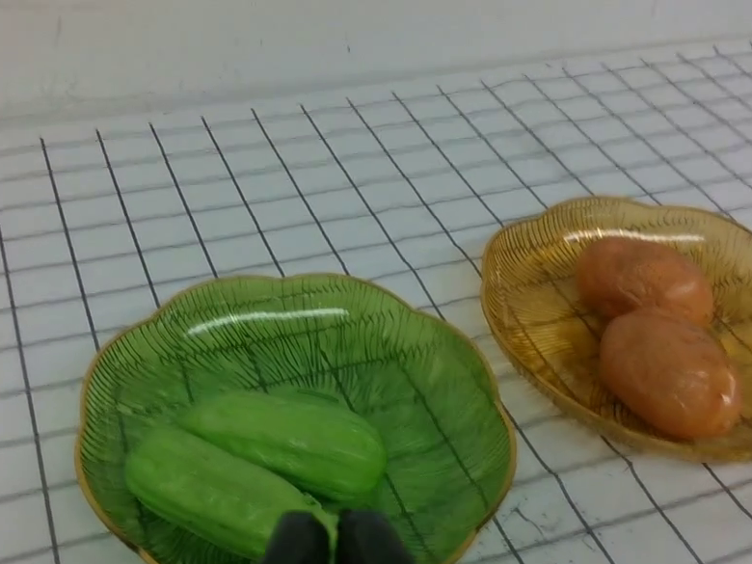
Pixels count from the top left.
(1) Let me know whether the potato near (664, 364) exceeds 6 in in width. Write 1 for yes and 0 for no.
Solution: 0
